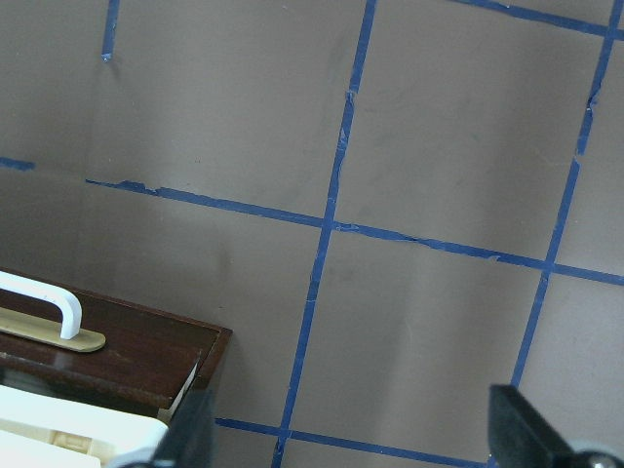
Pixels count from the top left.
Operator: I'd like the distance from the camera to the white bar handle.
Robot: roughly 0.307 meters
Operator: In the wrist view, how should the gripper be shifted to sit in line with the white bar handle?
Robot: left 0.213 meters; up 0.010 meters
